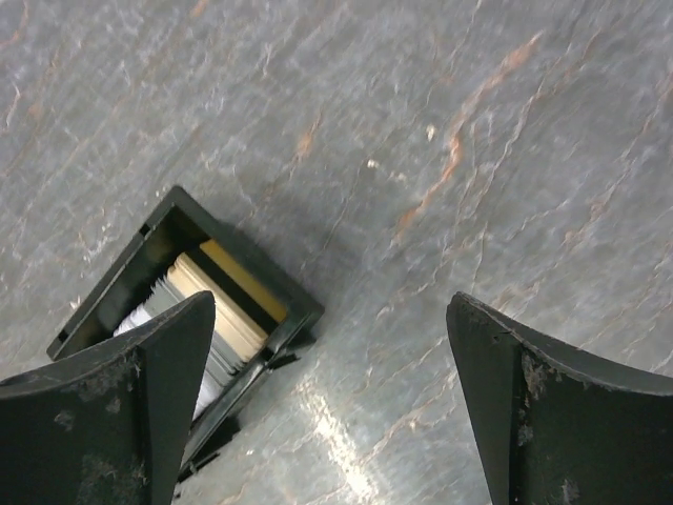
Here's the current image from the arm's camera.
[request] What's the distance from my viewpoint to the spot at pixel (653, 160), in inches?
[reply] Maybe 10.2 inches.
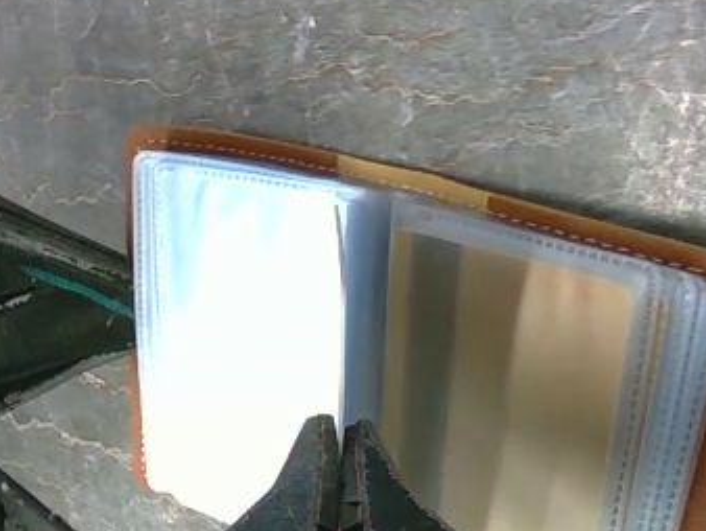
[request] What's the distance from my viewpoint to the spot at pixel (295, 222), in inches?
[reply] Maybe 6.9 inches.
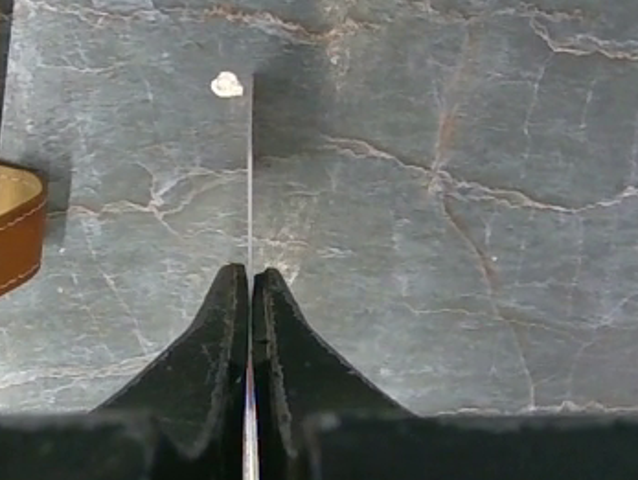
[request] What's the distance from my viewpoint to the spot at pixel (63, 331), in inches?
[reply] Maybe 7.5 inches.
